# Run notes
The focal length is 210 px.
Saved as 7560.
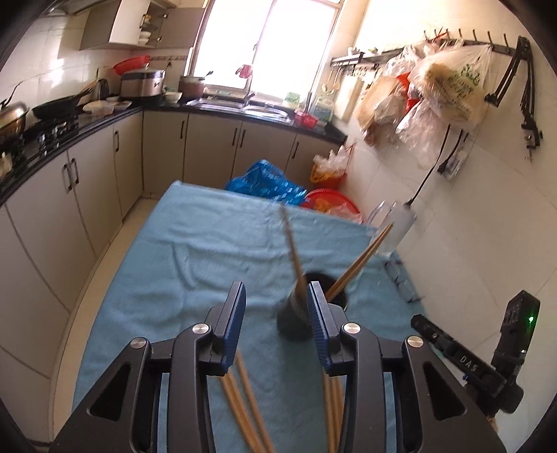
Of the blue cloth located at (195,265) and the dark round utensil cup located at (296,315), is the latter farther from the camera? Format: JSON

{"estimate": false}

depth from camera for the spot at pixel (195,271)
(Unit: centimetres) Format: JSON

{"estimate_cm": 37}

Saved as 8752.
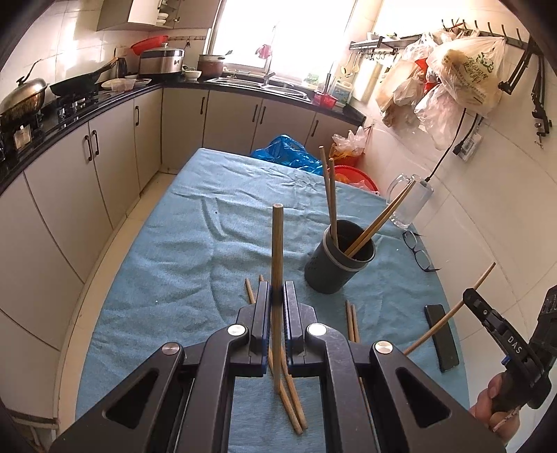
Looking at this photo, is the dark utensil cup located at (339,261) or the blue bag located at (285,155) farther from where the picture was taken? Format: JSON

{"estimate": "blue bag"}

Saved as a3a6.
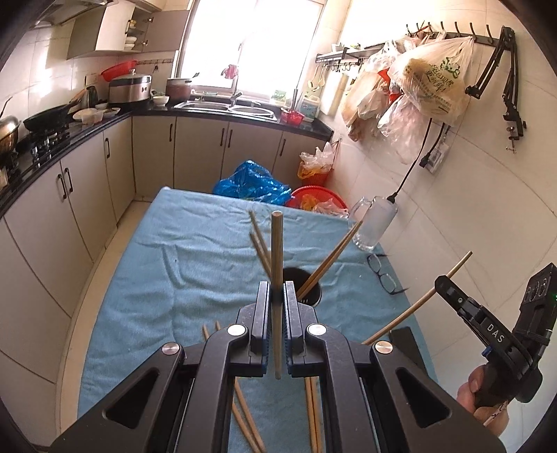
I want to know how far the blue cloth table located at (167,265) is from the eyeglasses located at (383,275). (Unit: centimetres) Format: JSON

{"estimate_cm": 54}

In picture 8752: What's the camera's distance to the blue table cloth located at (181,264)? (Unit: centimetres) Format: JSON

{"estimate_cm": 31}

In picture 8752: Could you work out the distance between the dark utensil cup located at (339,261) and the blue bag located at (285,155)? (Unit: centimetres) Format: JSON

{"estimate_cm": 74}

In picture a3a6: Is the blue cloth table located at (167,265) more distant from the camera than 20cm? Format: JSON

{"estimate": true}

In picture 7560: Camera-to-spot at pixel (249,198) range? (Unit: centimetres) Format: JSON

{"estimate_cm": 60}

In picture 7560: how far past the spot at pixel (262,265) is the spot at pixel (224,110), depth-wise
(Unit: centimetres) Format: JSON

{"estimate_cm": 79}

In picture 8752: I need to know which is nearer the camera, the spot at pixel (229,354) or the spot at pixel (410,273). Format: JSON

{"estimate": "spot at pixel (229,354)"}

